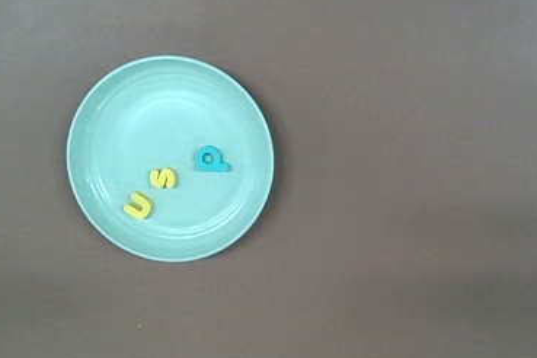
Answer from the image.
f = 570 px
**Does the mint-green plate stretch wider than 0.1 m? Return a boolean.**
true

**Give the depth of the mint-green plate relative to the camera. In m, please.**
about 0.550 m

